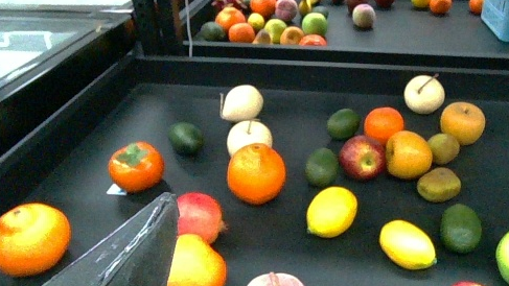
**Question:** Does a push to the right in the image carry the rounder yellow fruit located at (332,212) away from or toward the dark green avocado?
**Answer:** toward

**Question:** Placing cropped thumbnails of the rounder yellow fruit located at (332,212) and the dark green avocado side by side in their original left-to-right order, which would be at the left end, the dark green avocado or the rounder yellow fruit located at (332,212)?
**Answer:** the rounder yellow fruit

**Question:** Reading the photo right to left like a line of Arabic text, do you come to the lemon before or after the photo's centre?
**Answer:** before

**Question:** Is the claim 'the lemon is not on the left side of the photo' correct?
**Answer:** yes

